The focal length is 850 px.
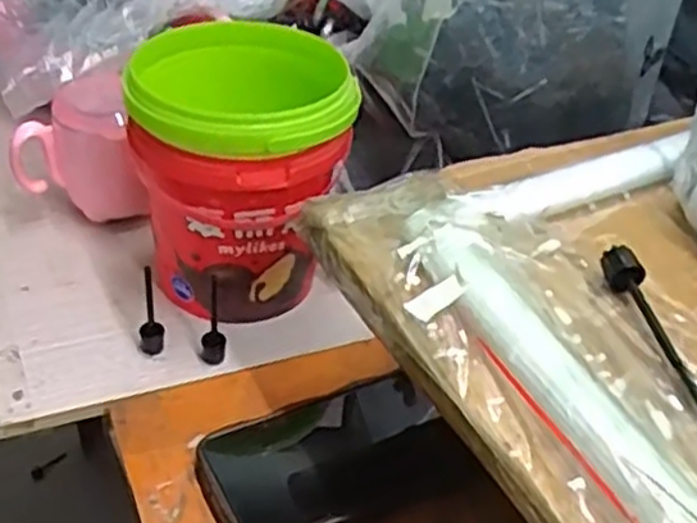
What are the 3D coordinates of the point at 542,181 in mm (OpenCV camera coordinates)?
(92, -38, 419)

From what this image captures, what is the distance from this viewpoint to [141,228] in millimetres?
608

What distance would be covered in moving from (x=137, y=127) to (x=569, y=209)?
24.0cm

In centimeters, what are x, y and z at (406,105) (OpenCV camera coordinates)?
(3.5, -9.5, 52.5)

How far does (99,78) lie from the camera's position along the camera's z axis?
1.895ft

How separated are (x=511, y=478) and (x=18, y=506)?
3.620 feet

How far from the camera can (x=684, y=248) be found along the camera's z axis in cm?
40.6

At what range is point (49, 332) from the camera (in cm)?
52.1

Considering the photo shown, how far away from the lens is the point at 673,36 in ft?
1.881

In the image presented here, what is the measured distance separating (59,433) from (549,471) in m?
1.109

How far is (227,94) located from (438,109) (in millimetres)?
134

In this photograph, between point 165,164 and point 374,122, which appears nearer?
point 165,164

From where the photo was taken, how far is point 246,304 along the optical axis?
532 mm

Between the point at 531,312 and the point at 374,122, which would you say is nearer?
the point at 531,312

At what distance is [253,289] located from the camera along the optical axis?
1.722ft

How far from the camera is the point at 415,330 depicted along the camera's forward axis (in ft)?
1.157

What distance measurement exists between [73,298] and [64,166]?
10.2cm

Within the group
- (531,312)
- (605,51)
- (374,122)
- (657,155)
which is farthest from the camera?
(374,122)

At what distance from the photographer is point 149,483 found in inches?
17.05

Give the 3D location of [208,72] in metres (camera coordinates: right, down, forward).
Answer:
(-0.088, -0.118, 0.527)

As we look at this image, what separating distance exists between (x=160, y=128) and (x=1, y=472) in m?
0.969

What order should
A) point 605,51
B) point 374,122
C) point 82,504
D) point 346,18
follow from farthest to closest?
point 82,504 → point 346,18 → point 374,122 → point 605,51
